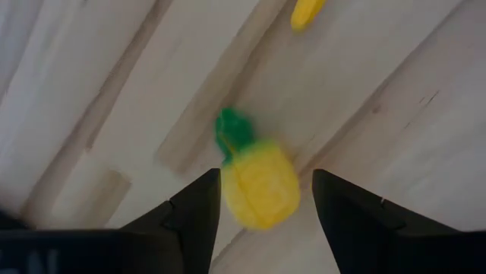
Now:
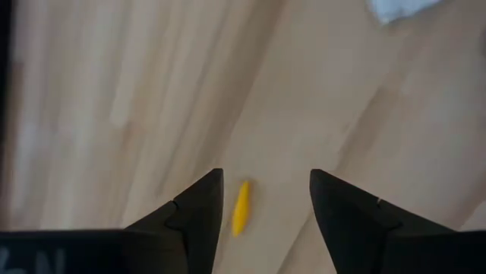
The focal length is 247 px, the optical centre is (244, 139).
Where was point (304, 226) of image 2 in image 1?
[423, 56]
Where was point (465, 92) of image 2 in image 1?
out of view
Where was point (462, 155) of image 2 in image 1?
out of view
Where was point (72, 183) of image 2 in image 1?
out of view
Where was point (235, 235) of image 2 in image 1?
[296, 49]
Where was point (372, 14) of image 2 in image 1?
out of view
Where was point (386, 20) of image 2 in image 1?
out of view
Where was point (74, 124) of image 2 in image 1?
out of view
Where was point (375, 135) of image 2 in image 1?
out of view
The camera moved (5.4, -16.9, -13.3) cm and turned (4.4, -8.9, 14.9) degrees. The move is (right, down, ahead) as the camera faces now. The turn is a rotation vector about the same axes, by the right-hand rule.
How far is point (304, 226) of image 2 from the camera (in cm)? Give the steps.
In image 1: (423, 56)
Lens distortion: small
With the camera's turn undone = (423, 56) rotated by (-4.4, 8.9, -14.9) degrees = (452, 15)
Disparity in y = 15 − 226 = -211 px
Pixels from centre = 15 − 139 = -124 px
Depth = (focal length × move down − pixels from centre × move ahead) ÷ disparity = (247 × (-16.9) − (-124) × (-13.3)) ÷ (-211) = (-4174.3 − 1649.2) ÷ (-211) = -5823.5 ÷ (-211) = 27.6 cm
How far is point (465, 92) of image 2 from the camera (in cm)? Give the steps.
In image 1: out of view, so can't triangulate
Estimated depth ≈ 21.8 cm
